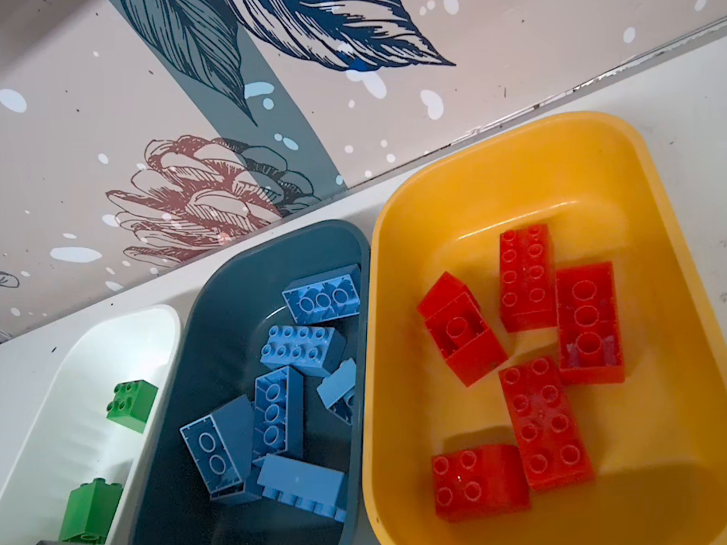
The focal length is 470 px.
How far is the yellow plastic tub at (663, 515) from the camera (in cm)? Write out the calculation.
Real size ≈ 16.5 cm
Opposite edges: (363, 444), (712, 313)
Apparent size = √((712 - 363)² + (444 - 313)²) = 373 px
Depth = focal length · real size / apparent size = 470 · 16.5 / 373 = 20.8 cm
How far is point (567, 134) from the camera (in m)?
0.29
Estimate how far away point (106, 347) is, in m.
0.45
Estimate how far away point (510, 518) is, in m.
0.25
